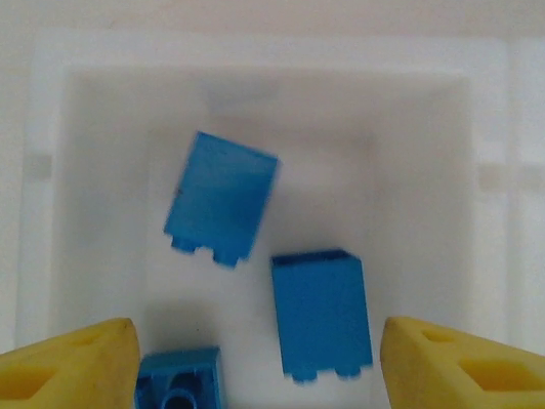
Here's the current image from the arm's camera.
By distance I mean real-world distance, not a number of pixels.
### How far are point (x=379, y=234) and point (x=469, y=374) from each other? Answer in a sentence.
Measured in 3D, the distance from point (x=379, y=234) to point (x=469, y=374) is 0.094 m.

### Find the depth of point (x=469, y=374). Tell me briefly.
Point (x=469, y=374) has a depth from the camera of 0.073 m.

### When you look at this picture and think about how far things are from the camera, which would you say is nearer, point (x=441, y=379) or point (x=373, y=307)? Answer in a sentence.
Comparing point (x=441, y=379) and point (x=373, y=307), the smaller distance from the camera belongs to point (x=441, y=379).

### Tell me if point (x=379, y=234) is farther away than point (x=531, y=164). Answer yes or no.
Yes.

